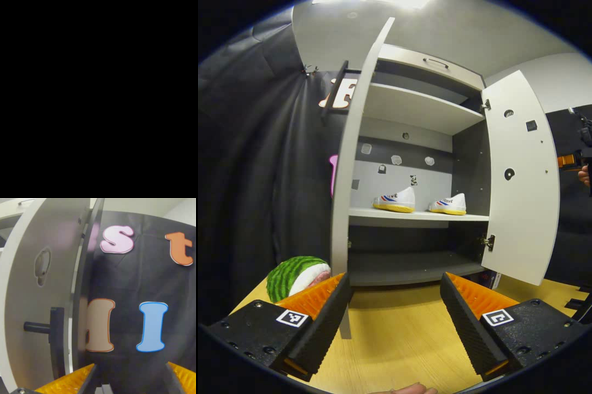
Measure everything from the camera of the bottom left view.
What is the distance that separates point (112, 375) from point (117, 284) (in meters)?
0.599

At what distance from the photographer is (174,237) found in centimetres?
76.7

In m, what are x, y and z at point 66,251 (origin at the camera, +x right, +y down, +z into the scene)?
(-0.066, -0.100, 0.265)

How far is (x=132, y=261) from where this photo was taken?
755mm

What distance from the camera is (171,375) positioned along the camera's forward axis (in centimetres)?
9.7

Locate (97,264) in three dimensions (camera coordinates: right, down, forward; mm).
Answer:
(-7, -197, 763)

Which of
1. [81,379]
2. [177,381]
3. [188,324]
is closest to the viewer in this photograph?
[177,381]

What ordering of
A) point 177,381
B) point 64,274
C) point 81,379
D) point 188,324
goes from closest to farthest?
point 177,381 < point 81,379 < point 64,274 < point 188,324

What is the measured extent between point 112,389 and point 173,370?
0.825m

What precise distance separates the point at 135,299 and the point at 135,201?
80.22 inches

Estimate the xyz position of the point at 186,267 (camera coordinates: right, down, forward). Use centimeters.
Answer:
(52.9, -21.1, 72.9)

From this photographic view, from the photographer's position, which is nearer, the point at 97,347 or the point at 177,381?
the point at 177,381

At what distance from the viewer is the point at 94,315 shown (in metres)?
0.714

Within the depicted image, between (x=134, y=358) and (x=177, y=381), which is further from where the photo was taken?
(x=134, y=358)

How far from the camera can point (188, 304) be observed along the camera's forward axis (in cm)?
70.0

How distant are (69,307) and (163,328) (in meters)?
0.588

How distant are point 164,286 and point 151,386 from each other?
2.395ft

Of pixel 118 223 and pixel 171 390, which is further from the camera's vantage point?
pixel 118 223

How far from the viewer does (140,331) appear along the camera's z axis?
0.709 m

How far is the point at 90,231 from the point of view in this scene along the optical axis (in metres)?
0.367

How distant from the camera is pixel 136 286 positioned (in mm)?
734

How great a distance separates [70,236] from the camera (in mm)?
268

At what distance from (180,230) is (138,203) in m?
1.523
